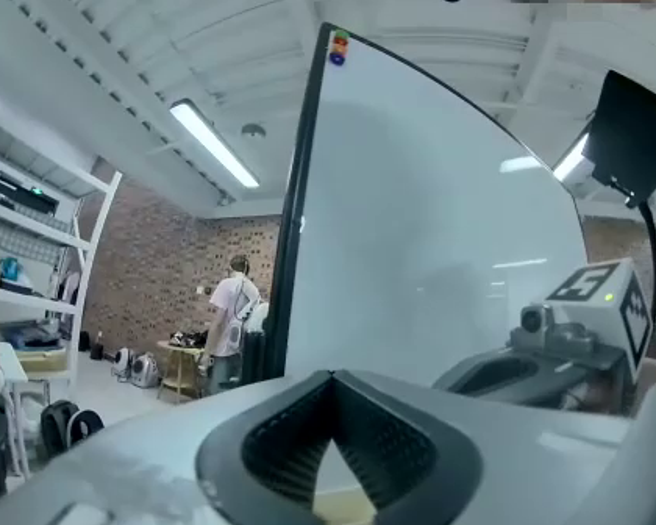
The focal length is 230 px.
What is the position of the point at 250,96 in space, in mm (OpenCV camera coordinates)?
(-634, -1363, 1627)

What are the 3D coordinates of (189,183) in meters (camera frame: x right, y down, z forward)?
(-1.708, -0.964, 2.571)

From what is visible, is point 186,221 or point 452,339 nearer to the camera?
point 452,339

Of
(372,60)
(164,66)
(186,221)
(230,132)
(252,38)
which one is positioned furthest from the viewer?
(186,221)

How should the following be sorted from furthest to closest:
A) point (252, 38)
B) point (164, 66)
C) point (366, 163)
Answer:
1. point (164, 66)
2. point (252, 38)
3. point (366, 163)

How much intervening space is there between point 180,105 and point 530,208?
1943mm

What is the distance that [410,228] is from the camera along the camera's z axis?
0.306 meters

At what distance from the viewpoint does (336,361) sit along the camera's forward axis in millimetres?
235

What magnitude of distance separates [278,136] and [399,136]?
209.1 cm

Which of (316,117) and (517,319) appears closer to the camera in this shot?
(316,117)

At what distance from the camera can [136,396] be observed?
204.1cm

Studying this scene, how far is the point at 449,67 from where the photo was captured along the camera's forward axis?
49.41 inches

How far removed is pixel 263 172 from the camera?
8.764ft

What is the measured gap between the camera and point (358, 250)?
0.268 meters

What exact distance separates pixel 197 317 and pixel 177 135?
2.129 meters

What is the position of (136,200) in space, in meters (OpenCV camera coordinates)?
(-3.320, -1.041, 3.344)

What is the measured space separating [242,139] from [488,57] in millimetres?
2215

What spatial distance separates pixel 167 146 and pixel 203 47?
3.743ft

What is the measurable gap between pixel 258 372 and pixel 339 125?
312 mm

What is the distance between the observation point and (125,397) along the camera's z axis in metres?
1.929

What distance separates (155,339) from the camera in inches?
107.49

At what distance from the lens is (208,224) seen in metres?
3.013
